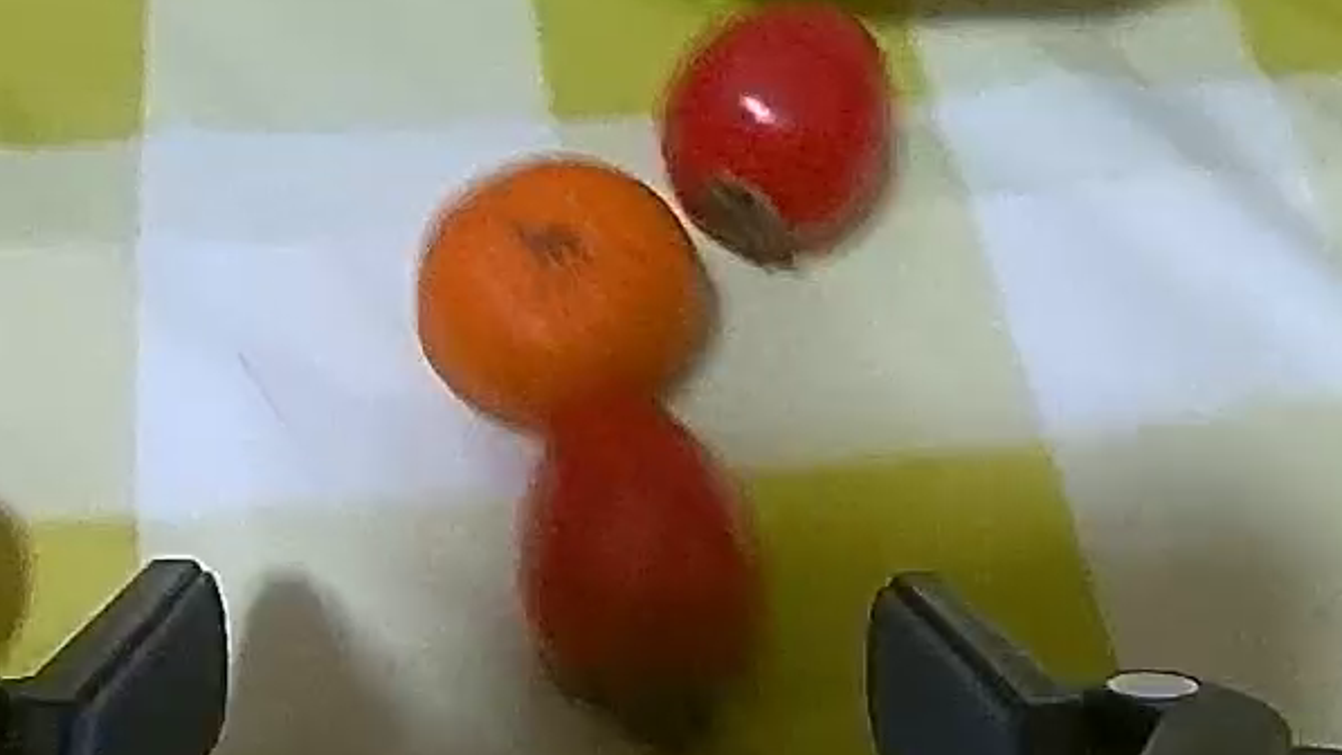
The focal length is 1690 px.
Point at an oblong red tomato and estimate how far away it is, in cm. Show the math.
Position in the image: (635, 544)
Opposite edges: (518, 576), (758, 576)
Span in pixels = 758 - 518 = 240 px
Physical span ≈ 2.6 cm
Depth = focal length * physical span / span in pixels = 1690 * 2.6 / 240 = 18.3 cm
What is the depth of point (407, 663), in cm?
18.6
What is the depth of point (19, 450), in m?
0.197
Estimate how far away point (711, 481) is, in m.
0.180
